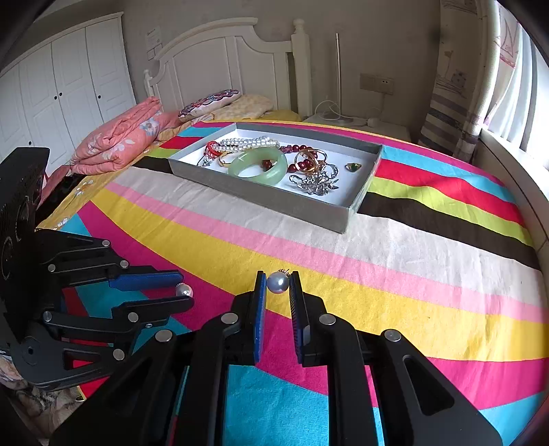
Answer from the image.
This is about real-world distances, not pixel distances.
How far are the point at (210, 133) and the point at (171, 120) from each other?

992 mm.

How far off is the point at (249, 174) from whoever took this picture?

291 mm.

What is the direct line distance between the point at (232, 226) and the point at (249, 174)?

103 mm.

How far off is the point at (255, 90) from the point at (241, 71)?

164 mm.

Find the distance between the point at (241, 71) and the camera.

1045 mm.

